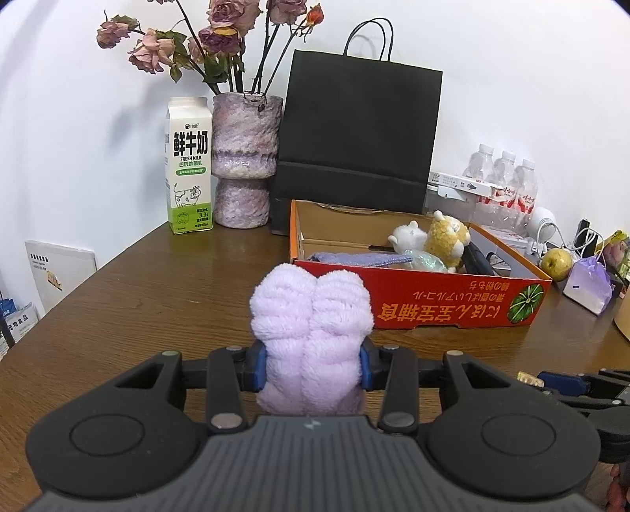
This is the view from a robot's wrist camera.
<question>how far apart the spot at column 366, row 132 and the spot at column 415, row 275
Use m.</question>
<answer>0.284 metres</answer>
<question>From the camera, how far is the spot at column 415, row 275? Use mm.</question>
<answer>258 millimetres</answer>
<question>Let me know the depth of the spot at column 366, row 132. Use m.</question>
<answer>0.436 metres</answer>
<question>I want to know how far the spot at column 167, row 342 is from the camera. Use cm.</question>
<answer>23.5 centimetres</answer>
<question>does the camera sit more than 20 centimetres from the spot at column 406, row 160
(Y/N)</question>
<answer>Y</answer>
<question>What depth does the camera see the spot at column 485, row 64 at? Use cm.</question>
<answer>44.1 centimetres</answer>
